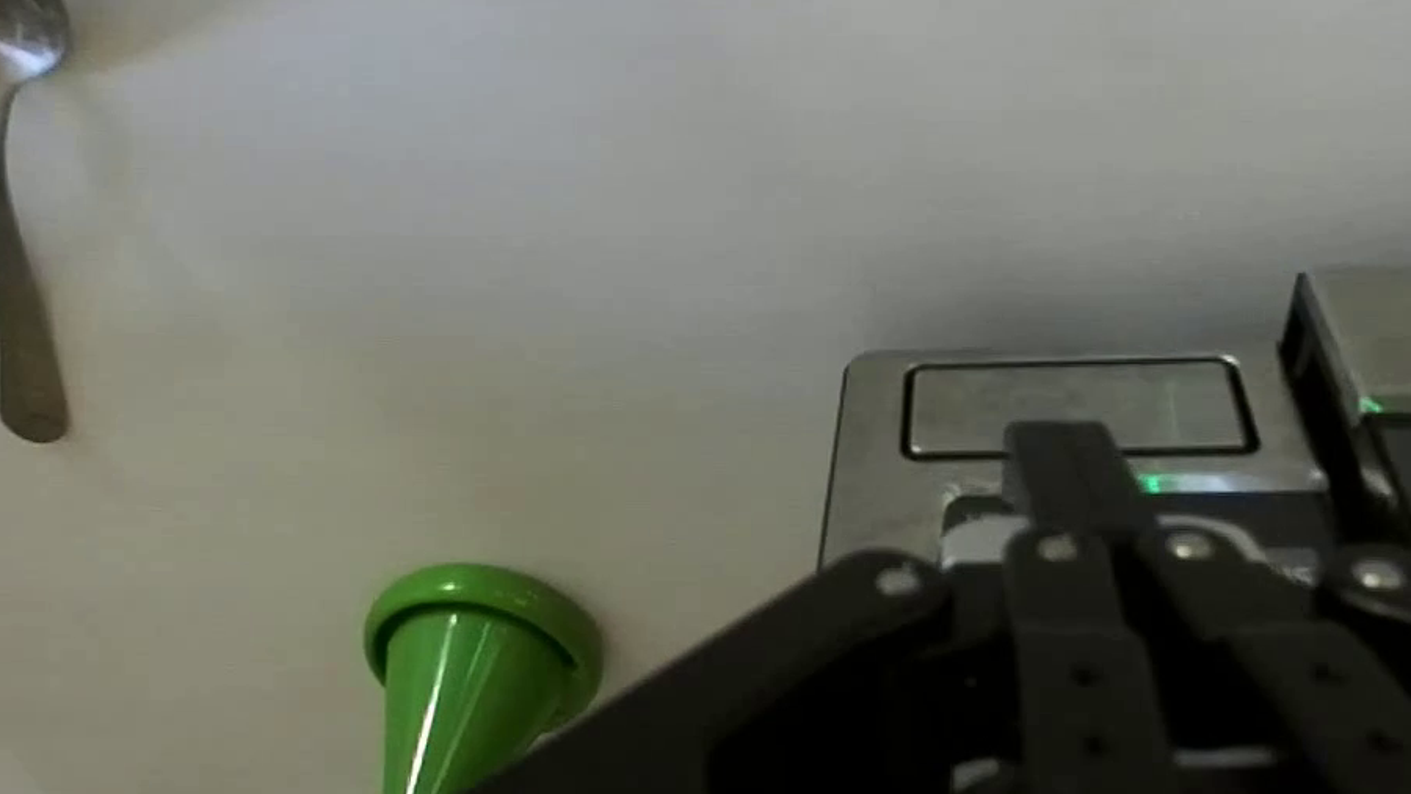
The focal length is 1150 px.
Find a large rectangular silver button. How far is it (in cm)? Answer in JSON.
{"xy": [1168, 400], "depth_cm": 21.6}
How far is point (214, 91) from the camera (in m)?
0.247
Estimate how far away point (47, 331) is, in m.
0.293
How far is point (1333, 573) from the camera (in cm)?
12.1
